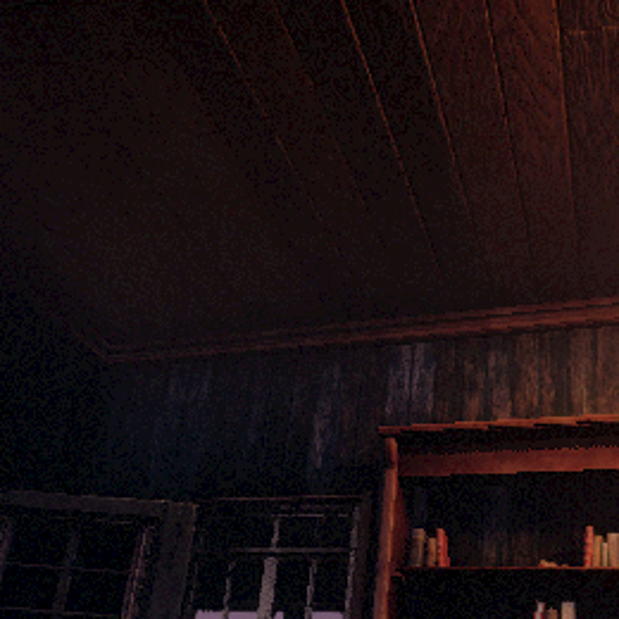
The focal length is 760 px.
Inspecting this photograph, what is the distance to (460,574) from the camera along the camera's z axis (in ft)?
14.9

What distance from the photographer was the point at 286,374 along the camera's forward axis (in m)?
6.46

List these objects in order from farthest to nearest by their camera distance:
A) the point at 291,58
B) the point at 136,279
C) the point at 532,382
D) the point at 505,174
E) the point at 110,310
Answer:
the point at 110,310, the point at 136,279, the point at 532,382, the point at 505,174, the point at 291,58

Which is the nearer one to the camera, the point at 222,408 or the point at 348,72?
the point at 348,72

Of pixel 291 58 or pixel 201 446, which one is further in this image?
pixel 201 446

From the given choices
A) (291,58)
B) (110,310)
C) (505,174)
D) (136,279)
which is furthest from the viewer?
(110,310)

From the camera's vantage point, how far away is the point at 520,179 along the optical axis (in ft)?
15.9

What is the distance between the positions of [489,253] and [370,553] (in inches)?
90.3

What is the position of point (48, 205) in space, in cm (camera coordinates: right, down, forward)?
(-175, -64, 570)

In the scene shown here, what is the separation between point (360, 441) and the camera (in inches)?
230

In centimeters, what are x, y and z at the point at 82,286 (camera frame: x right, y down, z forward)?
(-179, -11, 649)

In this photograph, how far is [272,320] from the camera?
21.4 ft

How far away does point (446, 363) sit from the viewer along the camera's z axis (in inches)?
234

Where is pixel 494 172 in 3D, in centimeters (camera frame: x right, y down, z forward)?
(114, -79, 482)

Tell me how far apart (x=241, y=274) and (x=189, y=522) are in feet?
6.33

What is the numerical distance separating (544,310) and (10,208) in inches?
153

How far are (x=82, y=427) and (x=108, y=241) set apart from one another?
1.81 metres

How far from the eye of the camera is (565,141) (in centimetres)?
454

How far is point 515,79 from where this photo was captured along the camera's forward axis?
4270 mm

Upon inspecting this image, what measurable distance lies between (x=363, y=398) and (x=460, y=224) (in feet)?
5.27

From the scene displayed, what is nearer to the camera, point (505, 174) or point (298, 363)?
point (505, 174)

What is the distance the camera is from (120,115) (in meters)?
4.91

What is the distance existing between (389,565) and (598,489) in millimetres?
1574
